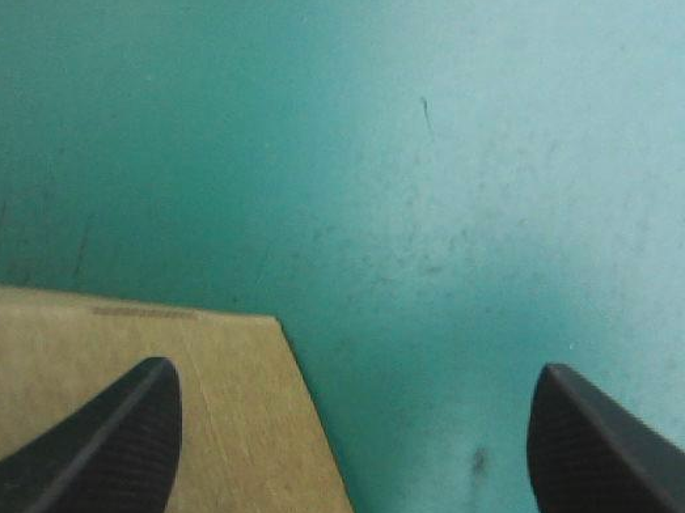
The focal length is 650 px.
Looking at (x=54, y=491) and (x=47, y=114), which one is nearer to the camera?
(x=54, y=491)

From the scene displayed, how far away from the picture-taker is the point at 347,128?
0.273 meters

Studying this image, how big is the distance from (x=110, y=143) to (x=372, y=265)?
0.136 m

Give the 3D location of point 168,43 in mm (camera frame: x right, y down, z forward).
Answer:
(-80, -97, 295)

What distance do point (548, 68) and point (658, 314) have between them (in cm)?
10.2

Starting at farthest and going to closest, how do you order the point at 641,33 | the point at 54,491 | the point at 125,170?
the point at 125,170
the point at 641,33
the point at 54,491

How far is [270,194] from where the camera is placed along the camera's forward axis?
28.2 cm

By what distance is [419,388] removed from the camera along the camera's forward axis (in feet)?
0.861

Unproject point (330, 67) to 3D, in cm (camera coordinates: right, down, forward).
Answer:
(-0.5, -8.1, 27.5)

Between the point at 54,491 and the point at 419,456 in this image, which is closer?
the point at 54,491

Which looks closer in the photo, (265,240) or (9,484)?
(9,484)

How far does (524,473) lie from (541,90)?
0.484 feet

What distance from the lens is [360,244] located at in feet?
0.888

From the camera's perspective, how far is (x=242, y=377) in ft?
0.710

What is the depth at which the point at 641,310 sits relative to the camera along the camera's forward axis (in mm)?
240

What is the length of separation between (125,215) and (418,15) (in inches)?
6.21

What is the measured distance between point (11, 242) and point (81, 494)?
266 millimetres

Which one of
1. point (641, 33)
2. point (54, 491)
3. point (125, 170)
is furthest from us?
point (125, 170)

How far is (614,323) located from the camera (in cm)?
24.2

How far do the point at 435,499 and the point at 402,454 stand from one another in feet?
0.068

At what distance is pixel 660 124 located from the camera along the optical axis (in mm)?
239

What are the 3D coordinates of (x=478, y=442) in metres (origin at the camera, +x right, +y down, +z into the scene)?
(0.053, 0.073, 0.255)

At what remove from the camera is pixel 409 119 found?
26.6 centimetres
